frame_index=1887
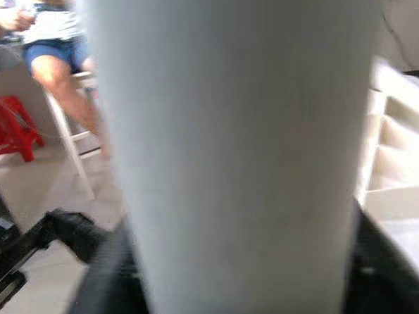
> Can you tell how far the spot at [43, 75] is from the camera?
It's 1084 mm away.
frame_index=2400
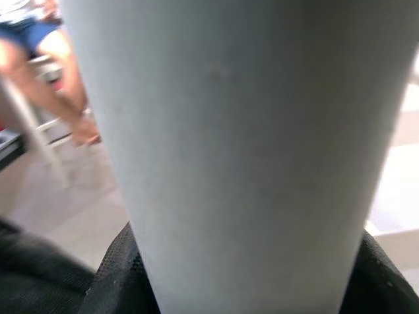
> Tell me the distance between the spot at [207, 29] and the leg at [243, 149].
19 mm or so.
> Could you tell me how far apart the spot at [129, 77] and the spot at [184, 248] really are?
Best guess: 36 mm.
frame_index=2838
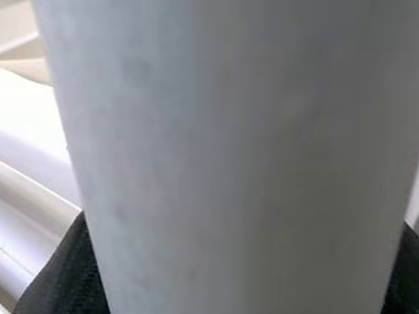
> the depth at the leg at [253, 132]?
49 mm or so.
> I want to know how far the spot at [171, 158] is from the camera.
It's roughly 52 mm from the lens.
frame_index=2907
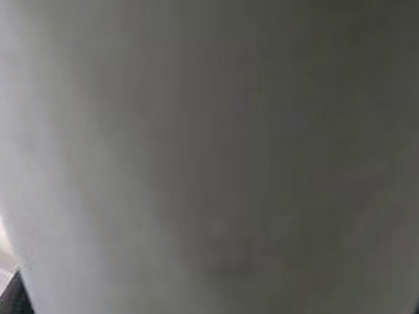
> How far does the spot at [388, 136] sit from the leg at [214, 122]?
Best guess: 17 mm.
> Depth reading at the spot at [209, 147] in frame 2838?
About 50 mm from the camera.
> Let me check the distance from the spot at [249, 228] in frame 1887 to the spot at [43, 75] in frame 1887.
Around 1250 mm, point to point.
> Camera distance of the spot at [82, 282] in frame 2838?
Approximately 64 mm.
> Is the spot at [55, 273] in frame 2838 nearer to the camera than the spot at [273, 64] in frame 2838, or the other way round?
The spot at [273, 64] in frame 2838 is closest.
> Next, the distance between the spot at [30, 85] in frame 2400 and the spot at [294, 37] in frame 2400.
It comes to 1210 mm.
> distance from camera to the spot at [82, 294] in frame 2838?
Approximately 63 mm.
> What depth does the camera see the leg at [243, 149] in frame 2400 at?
It's 44 mm away.
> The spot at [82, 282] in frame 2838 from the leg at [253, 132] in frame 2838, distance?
34 mm or so.
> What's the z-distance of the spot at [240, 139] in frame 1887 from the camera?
Roughly 46 mm from the viewpoint.
